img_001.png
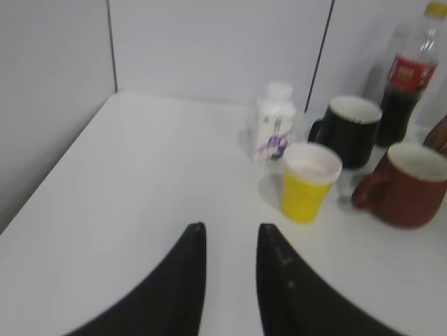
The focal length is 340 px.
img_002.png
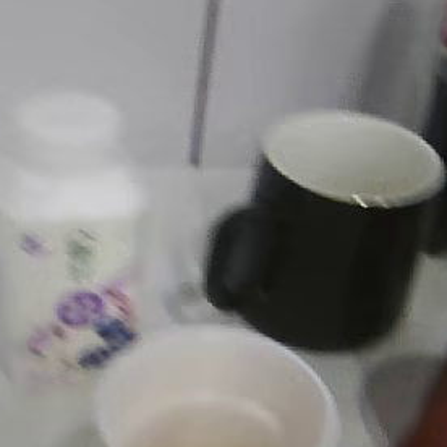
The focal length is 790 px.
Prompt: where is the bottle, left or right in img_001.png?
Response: right

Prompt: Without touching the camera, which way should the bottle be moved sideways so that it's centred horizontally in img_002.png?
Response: right

